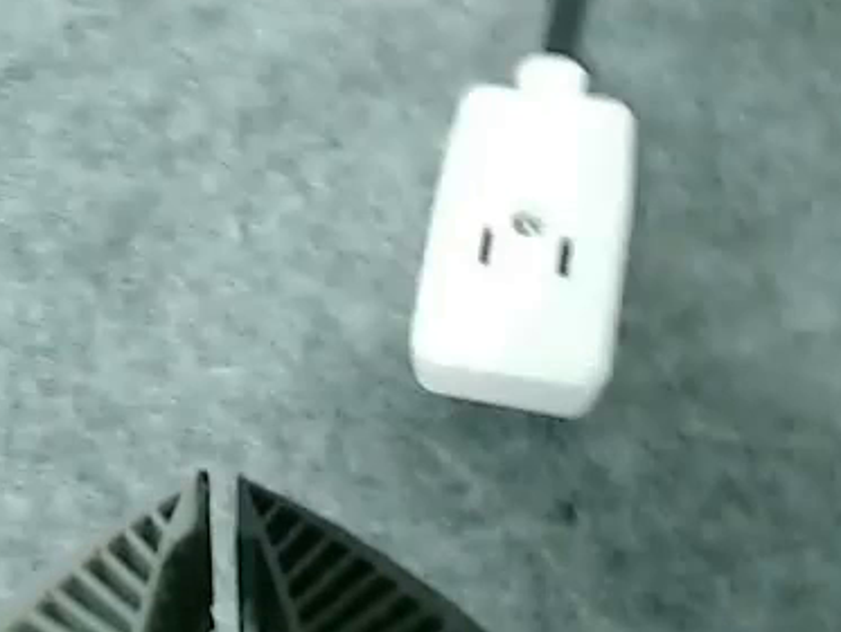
Q1. Hey, how wide's the white outlet socket @ column 524, row 256? Tell me briefly.
A1. About 1.2 inches.

Q2. What size is the white outlet socket @ column 524, row 256 along its longest edge? Tell me briefly.
A2. Around 2.3 inches, longest side.

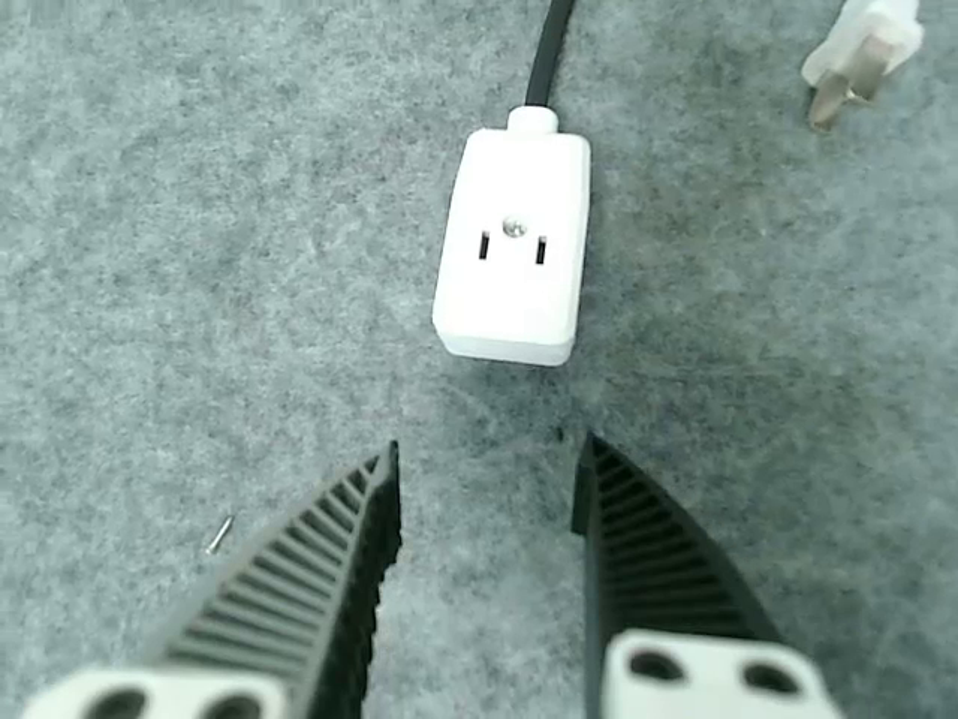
Q3. Hey, how wide's the empty outlet socket @ column 511, row 247? Tell me briefly.
A3. About 1.1 inches.

Q4. What size is the empty outlet socket @ column 511, row 247 along its longest edge? Tell me briefly.
A4. Around 2.3 inches, longest side.

